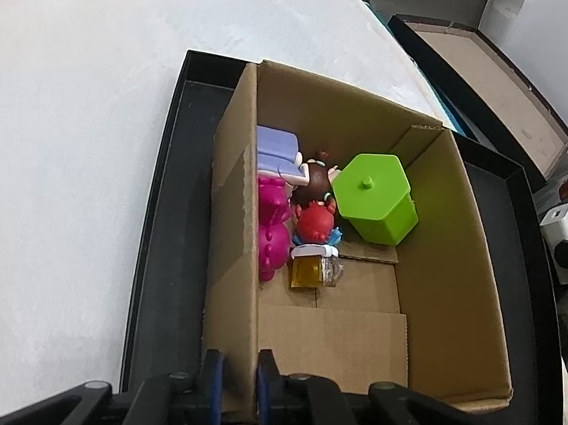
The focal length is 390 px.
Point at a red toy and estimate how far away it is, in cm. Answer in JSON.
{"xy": [315, 221], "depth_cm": 26.0}
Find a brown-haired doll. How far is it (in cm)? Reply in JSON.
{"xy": [315, 179], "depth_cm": 27.5}
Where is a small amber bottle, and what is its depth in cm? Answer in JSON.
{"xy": [307, 271], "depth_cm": 26.0}
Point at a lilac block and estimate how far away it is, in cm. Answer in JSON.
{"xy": [276, 151], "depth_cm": 25.8}
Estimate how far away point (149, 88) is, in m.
0.317
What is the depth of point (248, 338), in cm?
14.8
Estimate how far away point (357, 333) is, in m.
0.266
